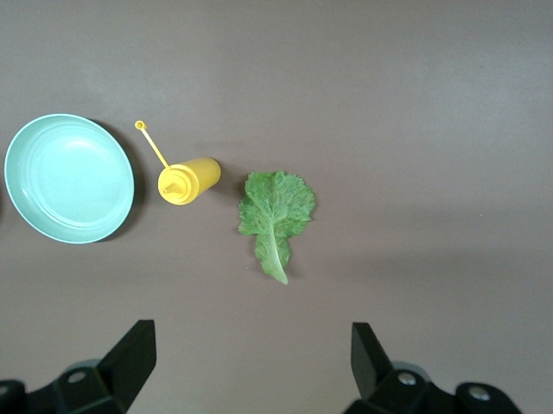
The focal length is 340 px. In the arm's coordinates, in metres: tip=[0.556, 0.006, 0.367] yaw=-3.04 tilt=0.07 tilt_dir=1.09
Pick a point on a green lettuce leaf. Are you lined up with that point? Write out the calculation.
Green lettuce leaf: pixel (275, 209)
Where the gripper would land: (278, 207)
Offset right in the picture ≈ -0.004 m
Offset up in the picture ≈ -0.002 m
Picture right, in the arm's axes = (cos(yaw), sin(yaw)) = (cos(-3.04), sin(-3.04)) = (-0.995, -0.101)
Picture up, in the arm's axes = (-sin(yaw), cos(yaw)) = (0.101, -0.995)
Move = offset right × picture right + offset up × picture up = -0.004 × (-0.995, -0.101) + (-0.002) × (0.101, -0.995) = (0.004, 0.002) m
Target = tip + move = (0.556, 0.006) + (0.004, 0.002) = (0.560, 0.008) m
Length of the move = √(0.004² + 0.002²) = 0.004 m
Lined up (within 0.02 m)? 0.004 < 0.02, so yes
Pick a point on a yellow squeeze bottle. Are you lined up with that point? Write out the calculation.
Yellow squeeze bottle: pixel (183, 180)
Where the gripper would land: (278, 207)
Offset right in the picture ≈ -0.100 m
Offset up in the picture ≈ 0.055 m
Picture right, in the arm's axes = (cos(yaw), sin(yaw)) = (cos(-3.04), sin(-3.04)) = (-0.995, -0.101)
Picture up, in the arm's axes = (-sin(yaw), cos(yaw)) = (0.101, -0.995)
Move = offset right × picture right + offset up × picture up = -0.100 × (-0.995, -0.101) + 0.055 × (0.101, -0.995) = (0.105, -0.045) m
Target = tip + move = (0.556, 0.006) + (0.105, -0.045) = (0.661, -0.039) m
Length of the move = √(0.105² + (-0.045)²) = 0.114 m
Lined up (within 0.02 m)? 0.114 ≥ 0.02, so no
